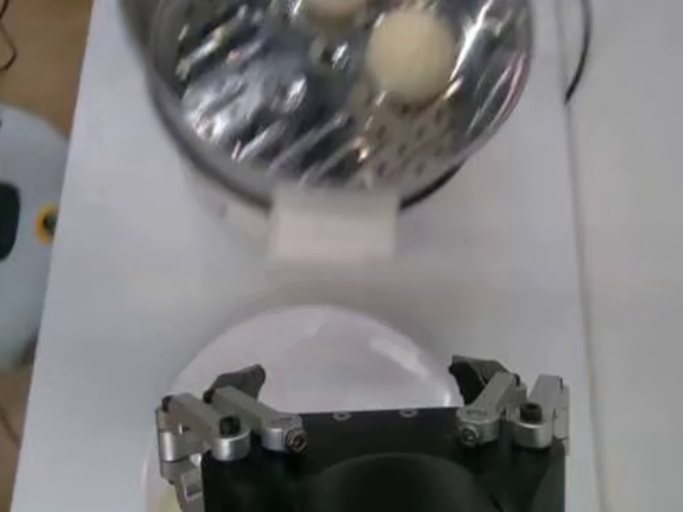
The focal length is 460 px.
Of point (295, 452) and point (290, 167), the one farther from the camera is point (290, 167).
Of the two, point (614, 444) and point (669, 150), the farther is point (669, 150).
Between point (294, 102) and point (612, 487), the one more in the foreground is point (294, 102).
